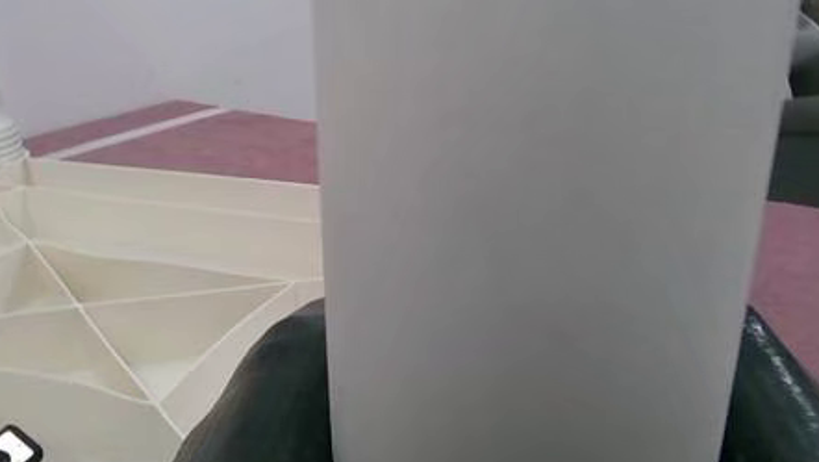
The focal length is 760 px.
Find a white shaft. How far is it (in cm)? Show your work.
Pixel: (553, 6)
Edge pixels: (325, 226), (758, 226)
Size in pixels = 758 − 325 = 433 px
Actual size ≈ 3.3 cm
Depth = focal length × actual size / size in pixels = 760 × 3.3 / 433 = 5.8 cm
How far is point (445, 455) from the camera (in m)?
0.058
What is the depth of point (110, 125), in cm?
78.5
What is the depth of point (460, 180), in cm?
5.6
